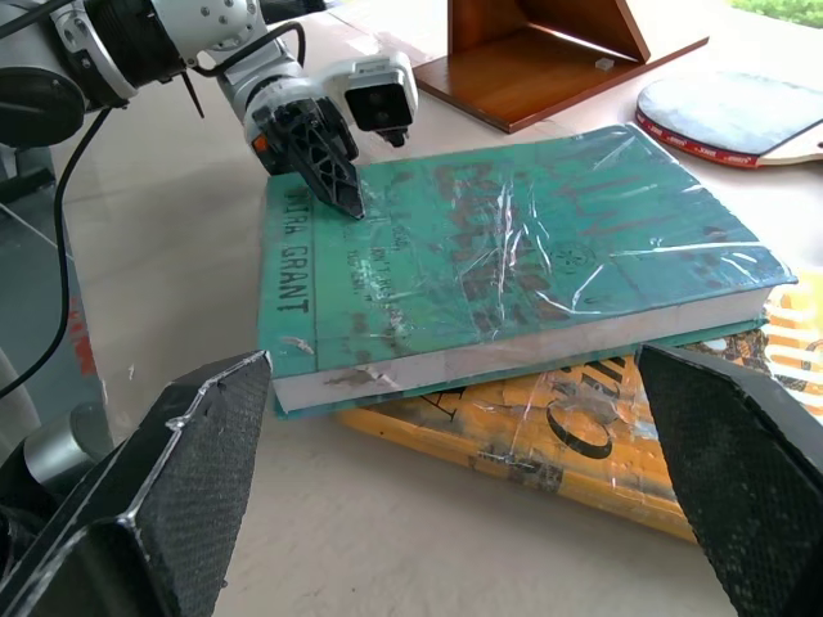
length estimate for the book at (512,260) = 9.4 in.
